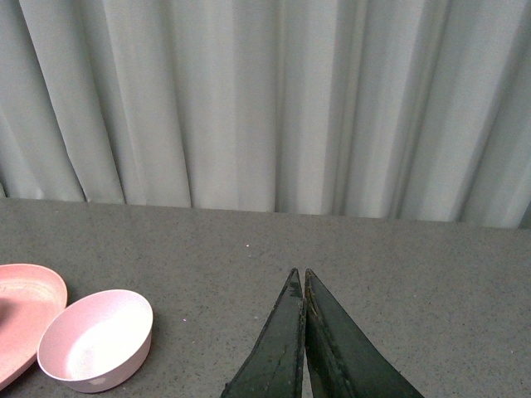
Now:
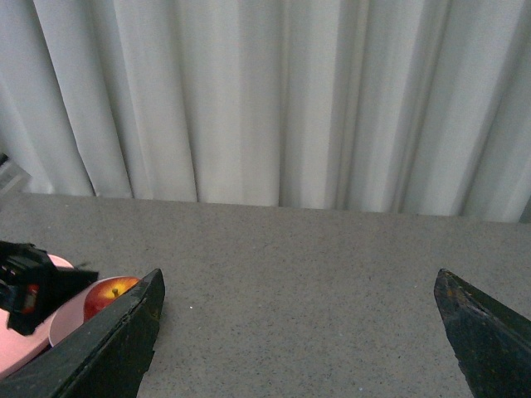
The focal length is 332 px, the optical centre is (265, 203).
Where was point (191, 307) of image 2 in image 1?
[184, 319]
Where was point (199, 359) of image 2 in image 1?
[193, 376]
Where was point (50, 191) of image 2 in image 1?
[39, 196]
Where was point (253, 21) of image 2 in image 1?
[248, 23]
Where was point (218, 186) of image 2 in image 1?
[213, 192]
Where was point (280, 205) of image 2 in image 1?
[276, 210]
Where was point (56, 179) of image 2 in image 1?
[46, 184]
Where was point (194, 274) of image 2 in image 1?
[188, 284]
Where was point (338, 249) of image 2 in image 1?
[336, 256]
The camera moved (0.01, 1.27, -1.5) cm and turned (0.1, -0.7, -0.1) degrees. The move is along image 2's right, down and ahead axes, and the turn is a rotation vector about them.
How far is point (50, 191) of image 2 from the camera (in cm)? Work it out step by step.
Same point in image 1: (39, 196)
Lens distortion: small
Without the rotation = (39, 196) rotated by (-0.1, 0.7, 0.1) degrees = (45, 196)
Shift in x = 45 - 50 = -5 px, too small to triangulate
Depth by eye ~ 72.8 cm
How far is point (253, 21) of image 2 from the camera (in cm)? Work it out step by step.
Same point in image 1: (248, 23)
Lens distortion: small
Without the rotation = (248, 23) rotated by (-0.1, 0.7, 0.1) degrees = (252, 24)
Shift in y = 24 - 21 = 3 px, too small to triangulate
Depth by eye ~ 51.0 cm
